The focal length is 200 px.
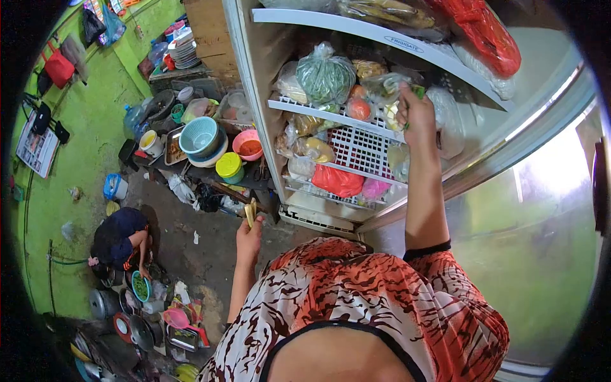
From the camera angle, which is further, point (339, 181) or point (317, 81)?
point (339, 181)

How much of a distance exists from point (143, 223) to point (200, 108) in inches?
48.82

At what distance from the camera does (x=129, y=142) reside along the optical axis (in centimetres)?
158.6

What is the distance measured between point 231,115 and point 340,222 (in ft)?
2.850

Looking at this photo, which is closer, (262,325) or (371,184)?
(262,325)

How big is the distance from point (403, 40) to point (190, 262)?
172.3cm

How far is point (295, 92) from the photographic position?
39.9cm

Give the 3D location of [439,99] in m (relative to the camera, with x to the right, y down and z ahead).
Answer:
(0.280, -0.188, 0.325)

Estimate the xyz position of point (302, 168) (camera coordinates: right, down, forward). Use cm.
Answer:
(-2.8, -7.1, 76.2)

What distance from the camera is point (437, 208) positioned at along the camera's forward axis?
0.312 m

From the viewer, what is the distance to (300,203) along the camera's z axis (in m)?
1.161

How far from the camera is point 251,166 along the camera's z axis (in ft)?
2.909

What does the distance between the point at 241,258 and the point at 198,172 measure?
2.035 feet

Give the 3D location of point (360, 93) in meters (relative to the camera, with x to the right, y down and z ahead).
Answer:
(0.112, -0.206, 0.389)

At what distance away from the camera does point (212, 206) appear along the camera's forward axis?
118.0 cm

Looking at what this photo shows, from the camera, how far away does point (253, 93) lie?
35.2cm

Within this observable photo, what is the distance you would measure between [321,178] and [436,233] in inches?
18.90

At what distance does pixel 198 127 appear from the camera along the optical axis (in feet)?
2.553

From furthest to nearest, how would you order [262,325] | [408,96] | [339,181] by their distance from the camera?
[339,181] > [408,96] > [262,325]

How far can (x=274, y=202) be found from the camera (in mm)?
1312

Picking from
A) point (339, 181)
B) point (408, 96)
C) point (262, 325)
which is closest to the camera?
point (262, 325)

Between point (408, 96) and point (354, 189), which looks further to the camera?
point (354, 189)

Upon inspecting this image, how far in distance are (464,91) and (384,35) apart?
0.308m
